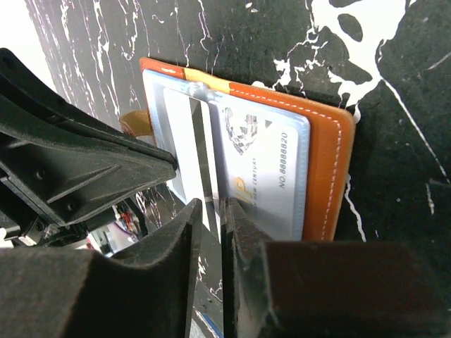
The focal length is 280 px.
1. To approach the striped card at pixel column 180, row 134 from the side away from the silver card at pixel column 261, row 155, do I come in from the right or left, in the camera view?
Left
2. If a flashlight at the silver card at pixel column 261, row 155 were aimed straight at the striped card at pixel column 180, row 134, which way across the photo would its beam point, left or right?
Left
